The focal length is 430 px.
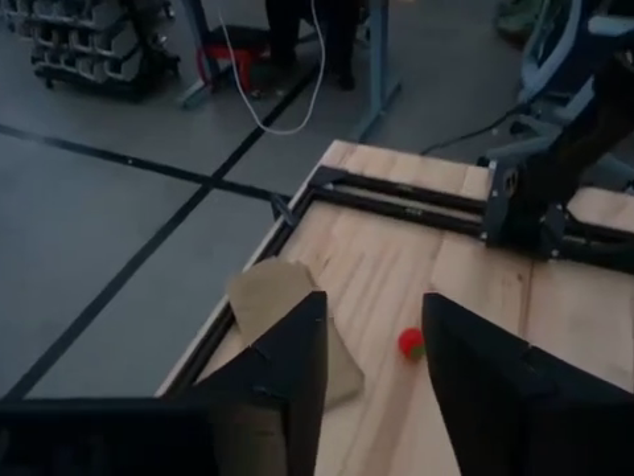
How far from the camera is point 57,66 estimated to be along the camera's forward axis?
302.0 cm

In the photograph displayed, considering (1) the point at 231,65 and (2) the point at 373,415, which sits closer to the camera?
(2) the point at 373,415

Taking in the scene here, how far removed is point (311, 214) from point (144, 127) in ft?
7.70

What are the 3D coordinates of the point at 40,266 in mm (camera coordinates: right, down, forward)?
(-1257, 130, 1990)

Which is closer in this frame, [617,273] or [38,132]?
[617,273]

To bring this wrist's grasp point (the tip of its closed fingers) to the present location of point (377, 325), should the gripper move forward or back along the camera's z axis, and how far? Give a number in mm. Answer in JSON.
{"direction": "forward", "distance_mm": 505}

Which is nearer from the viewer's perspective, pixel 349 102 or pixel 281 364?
pixel 281 364

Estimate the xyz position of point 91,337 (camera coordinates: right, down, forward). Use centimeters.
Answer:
(-87.8, 39.0, 170.0)

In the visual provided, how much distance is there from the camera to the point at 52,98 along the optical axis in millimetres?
3120

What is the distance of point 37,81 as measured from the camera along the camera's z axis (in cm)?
333.6

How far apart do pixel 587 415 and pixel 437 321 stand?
4.5cm

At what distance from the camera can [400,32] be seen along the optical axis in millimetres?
3521

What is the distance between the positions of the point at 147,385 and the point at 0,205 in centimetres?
149.3

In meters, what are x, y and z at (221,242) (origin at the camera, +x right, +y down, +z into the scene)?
(-0.440, 0.022, 2.000)

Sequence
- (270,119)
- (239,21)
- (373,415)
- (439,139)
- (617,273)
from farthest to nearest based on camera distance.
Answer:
(239,21) > (270,119) > (439,139) > (617,273) > (373,415)

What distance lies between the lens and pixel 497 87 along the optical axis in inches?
110.60

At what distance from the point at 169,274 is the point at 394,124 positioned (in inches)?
62.17

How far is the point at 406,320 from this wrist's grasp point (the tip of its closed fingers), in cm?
53.0

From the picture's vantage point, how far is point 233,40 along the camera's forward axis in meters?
2.85

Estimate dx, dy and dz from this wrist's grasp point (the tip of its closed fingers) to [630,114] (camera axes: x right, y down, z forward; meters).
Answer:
(0.229, -0.116, 0.211)

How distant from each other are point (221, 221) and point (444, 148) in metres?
1.30

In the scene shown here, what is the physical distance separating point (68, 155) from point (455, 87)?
2478 millimetres

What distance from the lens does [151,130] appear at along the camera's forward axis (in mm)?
2740

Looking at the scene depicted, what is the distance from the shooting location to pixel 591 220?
719 millimetres

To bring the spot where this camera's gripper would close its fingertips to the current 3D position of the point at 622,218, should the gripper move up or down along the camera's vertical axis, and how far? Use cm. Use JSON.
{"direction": "up", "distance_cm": 5.4}

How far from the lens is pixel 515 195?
653 mm

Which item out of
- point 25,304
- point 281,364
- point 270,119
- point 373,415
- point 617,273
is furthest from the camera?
point 270,119
